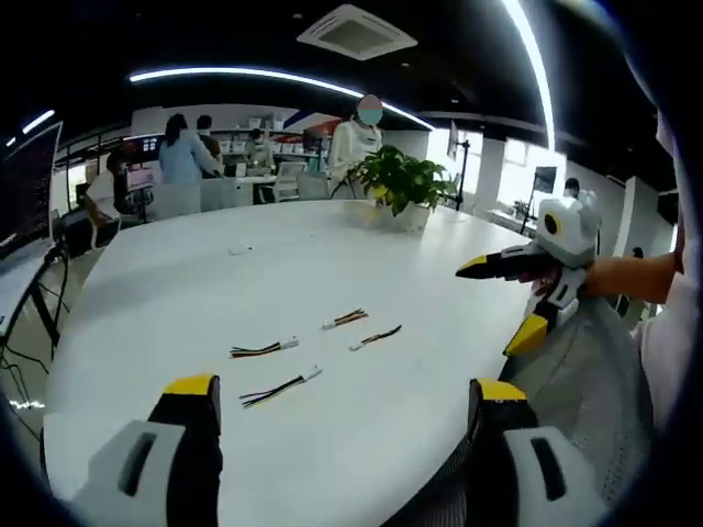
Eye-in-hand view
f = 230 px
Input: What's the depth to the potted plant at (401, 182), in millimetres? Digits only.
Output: 767
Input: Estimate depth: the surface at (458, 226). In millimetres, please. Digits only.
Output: 1170
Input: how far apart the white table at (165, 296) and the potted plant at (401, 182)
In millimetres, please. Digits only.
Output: 774
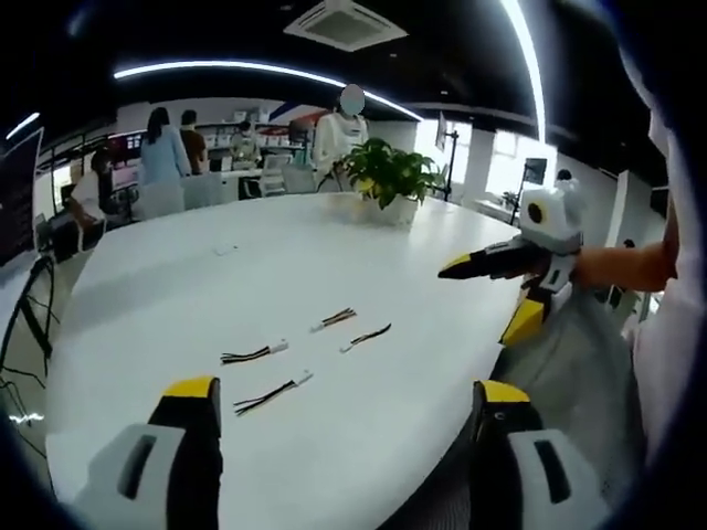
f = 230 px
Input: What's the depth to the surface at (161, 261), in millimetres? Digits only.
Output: 439
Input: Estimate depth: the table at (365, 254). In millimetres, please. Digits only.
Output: 591
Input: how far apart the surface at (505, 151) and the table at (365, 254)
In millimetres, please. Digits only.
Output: 5377
